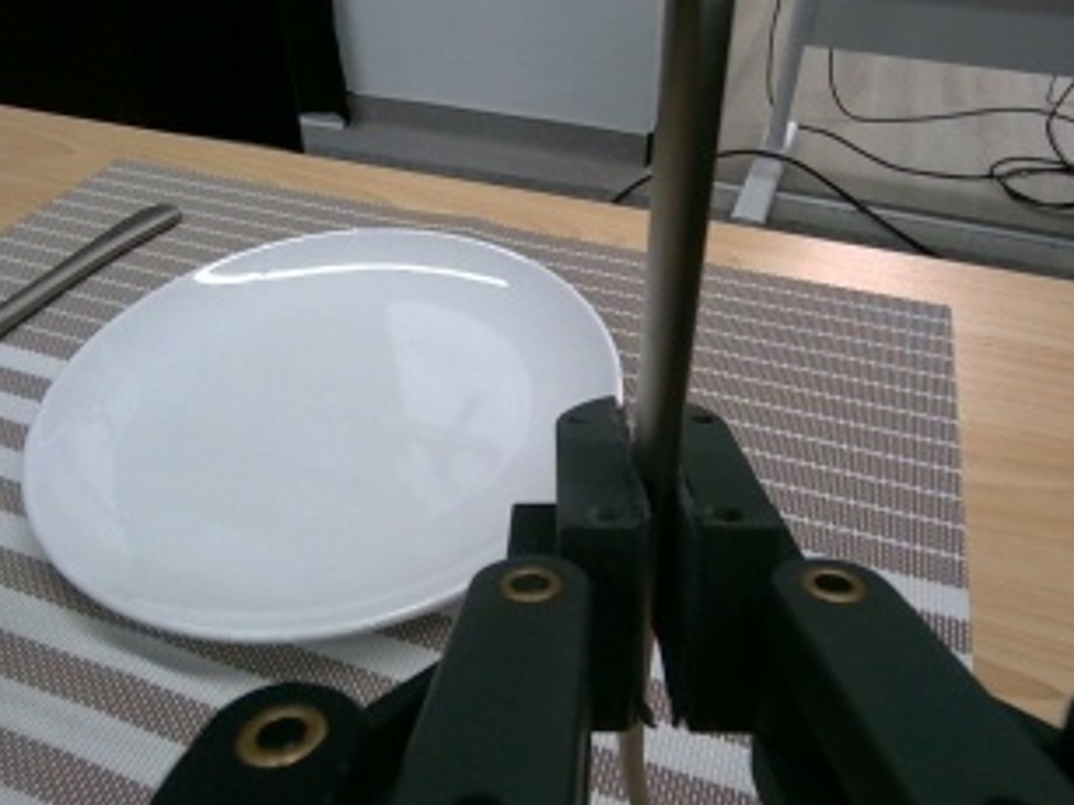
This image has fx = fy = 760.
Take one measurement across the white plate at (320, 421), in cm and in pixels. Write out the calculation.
True size ≈ 19.5 cm
Edge pixels: (25, 510), (616, 362)
Size in the image = √((616 - 25)² + (510 - 362)²) = 609 px
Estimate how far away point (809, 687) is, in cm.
6.3
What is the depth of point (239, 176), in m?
0.42
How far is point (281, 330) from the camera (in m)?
0.31
